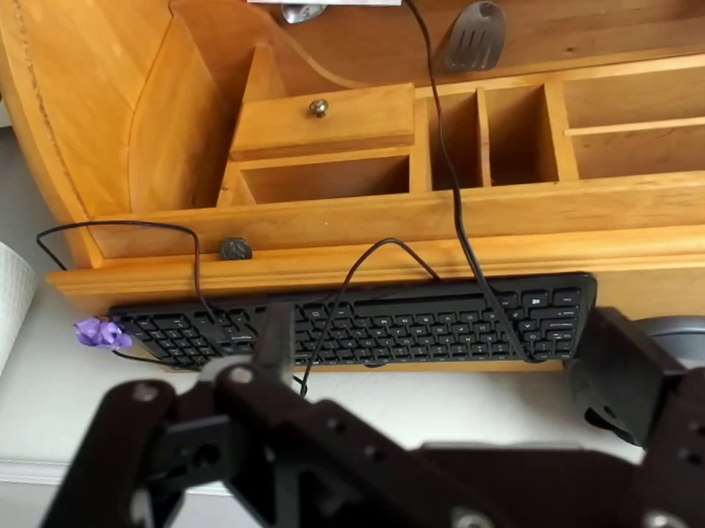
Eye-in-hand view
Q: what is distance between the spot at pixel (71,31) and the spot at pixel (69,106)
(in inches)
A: 2.9 inches
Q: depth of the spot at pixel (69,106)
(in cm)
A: 50.5 centimetres
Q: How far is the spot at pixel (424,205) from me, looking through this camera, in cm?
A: 46.2 centimetres
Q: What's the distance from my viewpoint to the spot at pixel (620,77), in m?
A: 0.582 metres
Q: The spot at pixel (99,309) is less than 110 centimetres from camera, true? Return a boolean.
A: true
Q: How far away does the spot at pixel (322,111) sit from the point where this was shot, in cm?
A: 60.5 centimetres
